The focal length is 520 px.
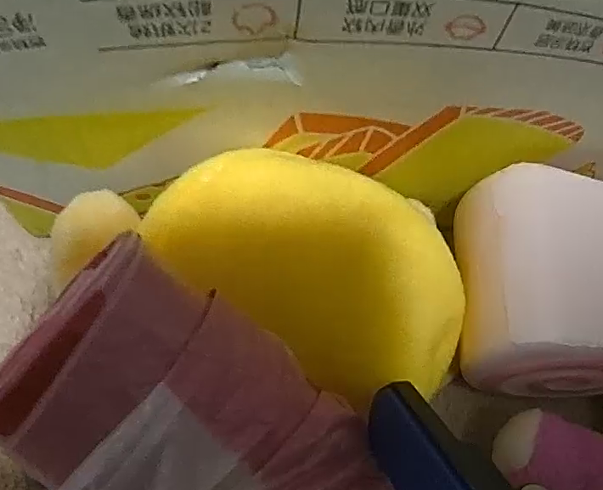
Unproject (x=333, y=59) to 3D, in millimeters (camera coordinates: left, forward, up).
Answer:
(-7, 97, 35)

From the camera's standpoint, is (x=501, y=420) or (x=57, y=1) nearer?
(x=57, y=1)

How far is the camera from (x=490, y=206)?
0.14m

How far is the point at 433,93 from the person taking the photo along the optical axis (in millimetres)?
110

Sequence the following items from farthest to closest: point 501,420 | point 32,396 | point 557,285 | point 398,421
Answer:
point 501,420, point 557,285, point 398,421, point 32,396

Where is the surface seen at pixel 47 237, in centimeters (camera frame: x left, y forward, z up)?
(8.7, 16.5, 0.3)

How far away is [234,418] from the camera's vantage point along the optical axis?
86 mm

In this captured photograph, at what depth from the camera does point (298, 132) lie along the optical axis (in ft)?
0.40

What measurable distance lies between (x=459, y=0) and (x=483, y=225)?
66mm

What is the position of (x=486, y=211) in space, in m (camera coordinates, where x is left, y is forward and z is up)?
(-0.051, 0.136, 0.009)

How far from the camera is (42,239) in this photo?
165 millimetres

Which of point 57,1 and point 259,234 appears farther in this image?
point 259,234

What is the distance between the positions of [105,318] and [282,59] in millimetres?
57

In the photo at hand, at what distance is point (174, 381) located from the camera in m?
0.08

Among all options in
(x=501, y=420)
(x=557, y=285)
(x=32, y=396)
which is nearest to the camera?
(x=32, y=396)

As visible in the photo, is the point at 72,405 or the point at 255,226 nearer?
the point at 72,405

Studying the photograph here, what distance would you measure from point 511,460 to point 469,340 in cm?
3.5

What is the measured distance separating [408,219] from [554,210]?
0.145 ft

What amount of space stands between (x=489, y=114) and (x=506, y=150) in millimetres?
20

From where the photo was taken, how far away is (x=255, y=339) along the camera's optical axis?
0.316 feet

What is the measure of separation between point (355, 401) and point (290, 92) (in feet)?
0.23

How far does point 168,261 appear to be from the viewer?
0.348ft

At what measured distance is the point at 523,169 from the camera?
0.13 metres
